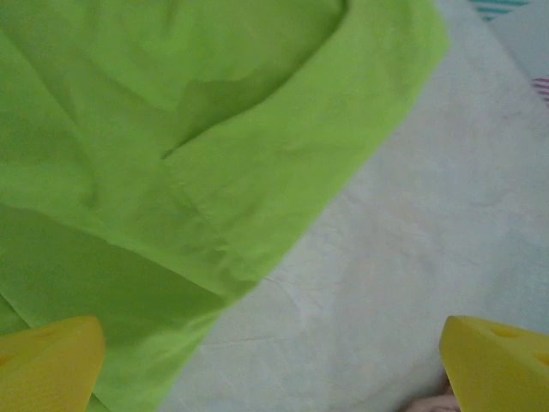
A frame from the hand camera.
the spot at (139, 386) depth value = 131 mm.
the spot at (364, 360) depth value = 233 mm.
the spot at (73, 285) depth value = 119 mm.
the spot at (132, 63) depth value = 120 mm.
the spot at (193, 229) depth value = 132 mm.
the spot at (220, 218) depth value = 136 mm.
